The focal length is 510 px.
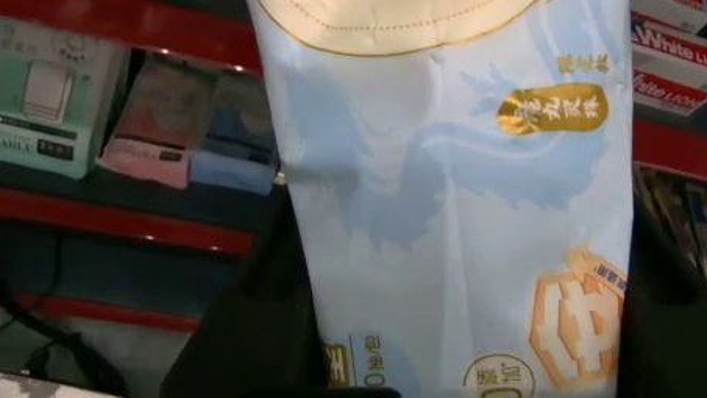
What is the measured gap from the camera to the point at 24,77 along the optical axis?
694mm

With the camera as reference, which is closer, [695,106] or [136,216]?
[695,106]

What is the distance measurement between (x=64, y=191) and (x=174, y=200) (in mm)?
139

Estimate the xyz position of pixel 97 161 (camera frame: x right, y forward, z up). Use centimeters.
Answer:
(-35.1, 73.5, 5.3)

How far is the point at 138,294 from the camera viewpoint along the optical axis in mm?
1070

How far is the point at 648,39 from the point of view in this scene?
372 mm

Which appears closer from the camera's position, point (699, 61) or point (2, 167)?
point (699, 61)

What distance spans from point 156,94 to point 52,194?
19.3cm

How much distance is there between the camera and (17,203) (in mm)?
738

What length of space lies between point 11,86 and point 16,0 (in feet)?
1.235

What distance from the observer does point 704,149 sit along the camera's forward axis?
418 millimetres

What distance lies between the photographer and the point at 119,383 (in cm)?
105.1

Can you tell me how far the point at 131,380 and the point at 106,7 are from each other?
892 mm

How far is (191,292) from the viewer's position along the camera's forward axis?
3.549ft

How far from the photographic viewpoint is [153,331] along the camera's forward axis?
1.113 metres

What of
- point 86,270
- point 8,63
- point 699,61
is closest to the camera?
point 699,61

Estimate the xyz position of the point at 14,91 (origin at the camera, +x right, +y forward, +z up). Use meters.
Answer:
(-0.438, 0.697, 0.142)

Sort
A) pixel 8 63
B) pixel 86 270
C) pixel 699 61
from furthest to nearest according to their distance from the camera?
pixel 86 270, pixel 8 63, pixel 699 61

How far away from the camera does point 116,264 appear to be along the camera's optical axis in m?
1.086

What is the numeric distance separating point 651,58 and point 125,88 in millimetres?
698

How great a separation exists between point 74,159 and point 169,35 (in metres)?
0.413

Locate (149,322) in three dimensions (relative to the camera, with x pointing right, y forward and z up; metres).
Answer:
(-0.406, 1.079, -0.246)

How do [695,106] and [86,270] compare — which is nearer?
[695,106]
